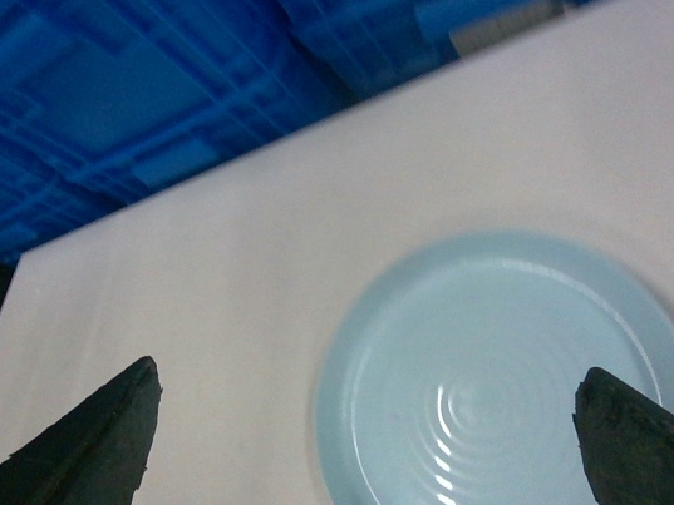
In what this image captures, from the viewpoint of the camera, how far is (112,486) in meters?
0.079

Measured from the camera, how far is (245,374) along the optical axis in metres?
0.360

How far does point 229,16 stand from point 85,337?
337mm

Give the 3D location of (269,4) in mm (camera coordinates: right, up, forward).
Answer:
(-54, 199, 402)

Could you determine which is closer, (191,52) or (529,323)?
(529,323)

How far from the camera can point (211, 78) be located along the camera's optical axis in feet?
1.352

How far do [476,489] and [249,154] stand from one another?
35.8cm

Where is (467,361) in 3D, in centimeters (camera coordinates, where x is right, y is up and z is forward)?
(7.1, -6.0, 27.4)

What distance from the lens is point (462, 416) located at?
262 millimetres

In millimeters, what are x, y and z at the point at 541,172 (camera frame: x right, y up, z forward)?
(120, 47, 300)

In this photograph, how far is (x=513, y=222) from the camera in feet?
0.967

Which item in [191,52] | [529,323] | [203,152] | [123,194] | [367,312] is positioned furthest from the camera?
[123,194]

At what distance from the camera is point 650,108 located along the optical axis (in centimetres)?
28.4

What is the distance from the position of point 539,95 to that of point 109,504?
0.331 metres

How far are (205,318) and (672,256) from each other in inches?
12.62

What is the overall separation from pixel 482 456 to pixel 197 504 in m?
0.198

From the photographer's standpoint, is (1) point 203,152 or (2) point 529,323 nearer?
(2) point 529,323

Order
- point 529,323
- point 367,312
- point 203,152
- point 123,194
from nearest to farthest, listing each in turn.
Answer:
point 529,323 → point 367,312 → point 203,152 → point 123,194

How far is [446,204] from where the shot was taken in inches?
12.90

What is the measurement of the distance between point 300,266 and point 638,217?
217 mm

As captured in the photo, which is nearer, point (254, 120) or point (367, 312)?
point (367, 312)

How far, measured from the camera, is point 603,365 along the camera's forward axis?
0.237m

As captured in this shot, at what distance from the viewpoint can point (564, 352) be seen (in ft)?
0.818
